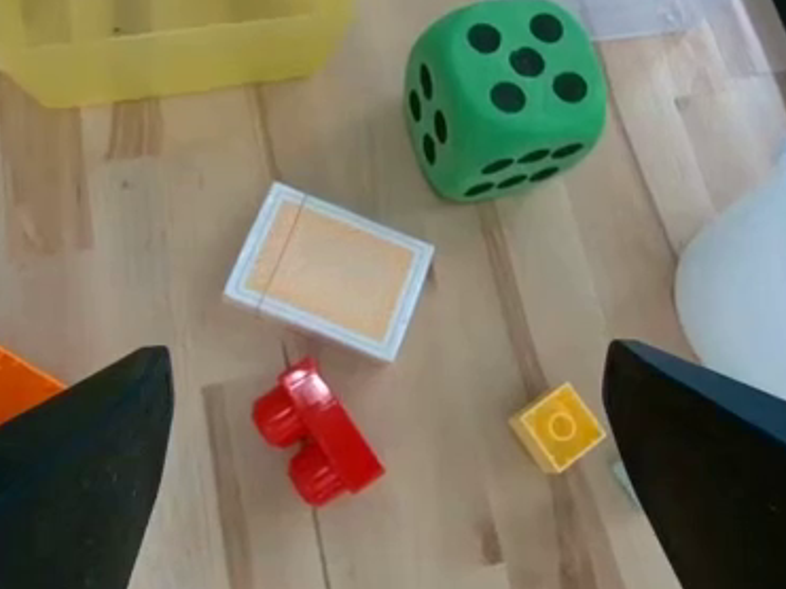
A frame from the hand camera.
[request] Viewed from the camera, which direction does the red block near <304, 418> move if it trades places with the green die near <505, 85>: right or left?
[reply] Right
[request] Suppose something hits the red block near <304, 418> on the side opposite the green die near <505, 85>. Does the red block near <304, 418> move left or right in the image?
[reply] Right
